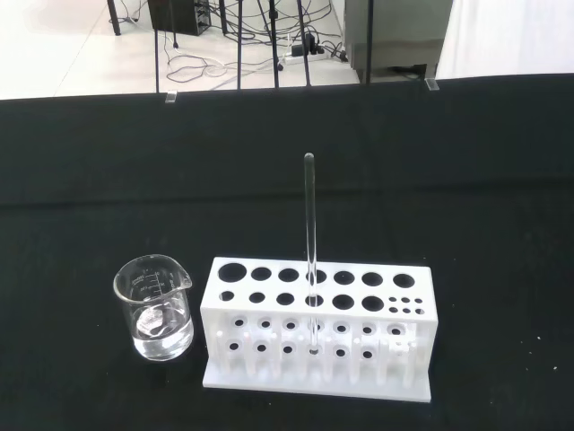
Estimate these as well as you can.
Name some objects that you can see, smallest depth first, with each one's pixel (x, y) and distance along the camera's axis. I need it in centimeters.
1. white test tube rack: [370, 333]; 53.3 cm
2. glass beaker: [151, 289]; 60.2 cm
3. white power strip: [288, 60]; 267.6 cm

